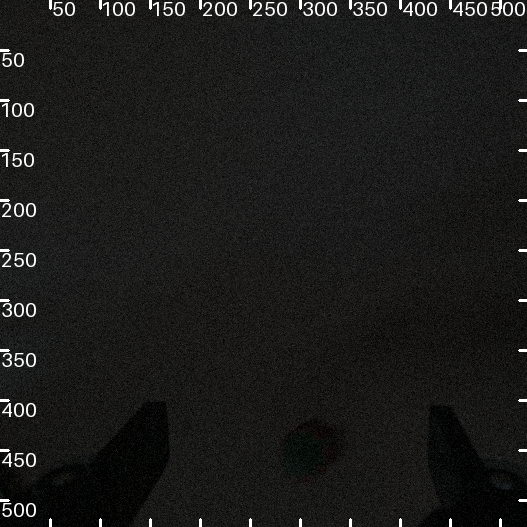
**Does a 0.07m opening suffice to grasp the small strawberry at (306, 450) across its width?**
Yes.

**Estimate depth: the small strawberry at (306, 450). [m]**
0.267

